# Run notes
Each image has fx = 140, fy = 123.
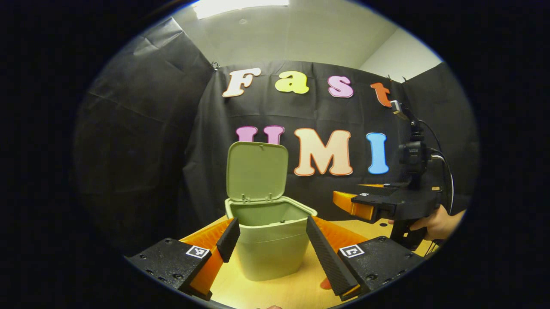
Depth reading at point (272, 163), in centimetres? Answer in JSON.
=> {"result_cm": 40.7}
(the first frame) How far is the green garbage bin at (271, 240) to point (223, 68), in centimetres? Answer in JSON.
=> {"result_cm": 131.3}
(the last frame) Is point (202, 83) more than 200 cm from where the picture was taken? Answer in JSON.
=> {"result": false}
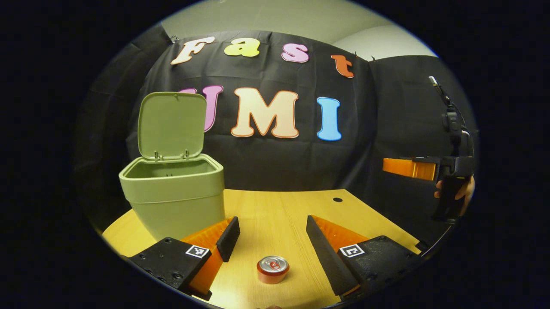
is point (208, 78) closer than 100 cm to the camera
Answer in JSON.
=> {"result": true}
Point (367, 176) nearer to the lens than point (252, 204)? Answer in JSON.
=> {"result": false}
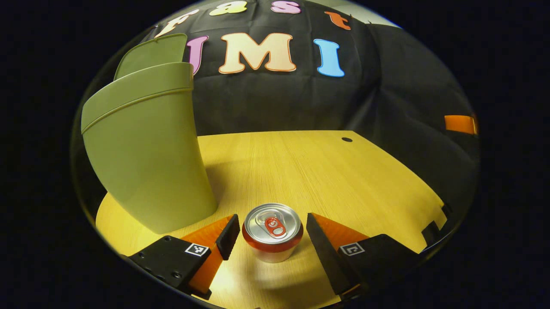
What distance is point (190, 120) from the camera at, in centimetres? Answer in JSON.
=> {"result_cm": 14.7}
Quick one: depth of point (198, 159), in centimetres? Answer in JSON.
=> {"result_cm": 17.7}
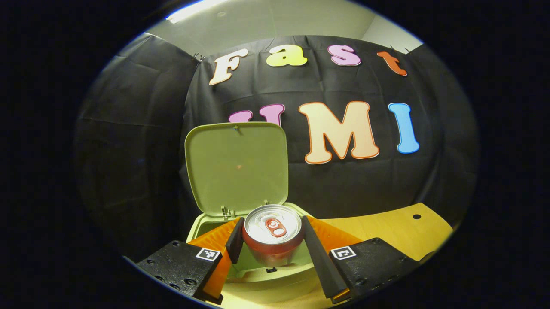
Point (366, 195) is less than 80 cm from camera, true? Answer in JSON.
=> {"result": true}
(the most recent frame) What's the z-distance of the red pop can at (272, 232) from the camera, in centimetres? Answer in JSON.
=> {"result_cm": 11.0}
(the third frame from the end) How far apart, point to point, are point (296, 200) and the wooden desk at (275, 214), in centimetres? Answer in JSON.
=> {"result_cm": 16.0}
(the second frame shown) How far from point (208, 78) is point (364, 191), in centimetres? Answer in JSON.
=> {"result_cm": 126.2}
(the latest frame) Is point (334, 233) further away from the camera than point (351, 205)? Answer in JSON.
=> {"result": false}
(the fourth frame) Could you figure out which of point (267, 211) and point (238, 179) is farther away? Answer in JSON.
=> {"result": "point (238, 179)"}
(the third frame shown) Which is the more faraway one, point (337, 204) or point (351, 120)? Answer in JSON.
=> {"result": "point (351, 120)"}
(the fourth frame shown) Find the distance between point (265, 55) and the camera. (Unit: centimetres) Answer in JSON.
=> {"result_cm": 60.6}
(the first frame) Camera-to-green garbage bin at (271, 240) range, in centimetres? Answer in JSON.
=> {"result_cm": 22.7}
